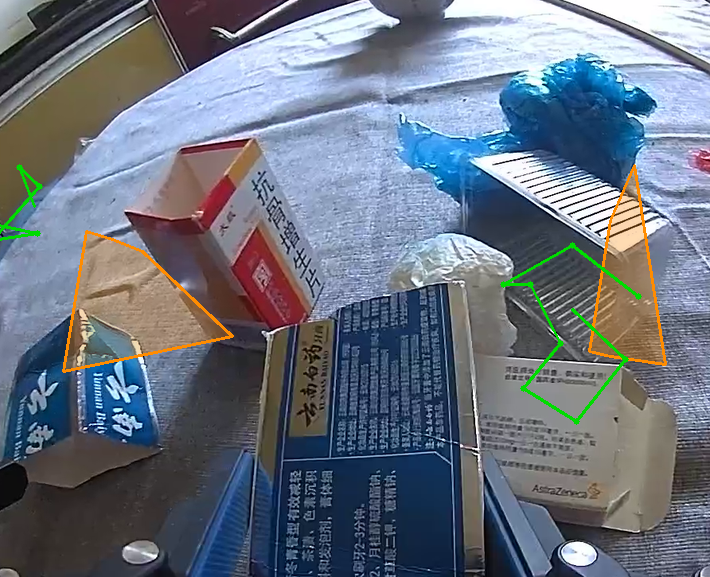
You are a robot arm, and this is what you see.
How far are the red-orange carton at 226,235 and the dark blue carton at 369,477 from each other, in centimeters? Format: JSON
{"estimate_cm": 10.0}
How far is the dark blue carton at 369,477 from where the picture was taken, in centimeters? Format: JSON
{"estimate_cm": 10.3}
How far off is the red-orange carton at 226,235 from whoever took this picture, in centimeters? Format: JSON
{"estimate_cm": 16.7}
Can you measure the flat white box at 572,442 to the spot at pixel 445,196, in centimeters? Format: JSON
{"estimate_cm": 15.9}
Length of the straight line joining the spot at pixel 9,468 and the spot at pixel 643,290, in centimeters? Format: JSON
{"estimate_cm": 27.0}
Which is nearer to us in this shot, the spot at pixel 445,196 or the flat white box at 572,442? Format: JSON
{"estimate": "flat white box at 572,442"}
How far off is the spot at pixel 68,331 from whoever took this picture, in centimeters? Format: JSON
{"estimate_cm": 20.0}
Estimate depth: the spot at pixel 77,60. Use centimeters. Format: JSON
{"estimate_cm": 58.7}
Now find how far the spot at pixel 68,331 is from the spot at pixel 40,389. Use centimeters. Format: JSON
{"estimate_cm": 3.0}
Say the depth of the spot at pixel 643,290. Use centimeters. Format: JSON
{"estimate_cm": 17.5}
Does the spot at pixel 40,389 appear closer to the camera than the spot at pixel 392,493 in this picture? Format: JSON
{"estimate": false}
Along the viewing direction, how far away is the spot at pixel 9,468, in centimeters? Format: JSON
{"estimate_cm": 15.3}
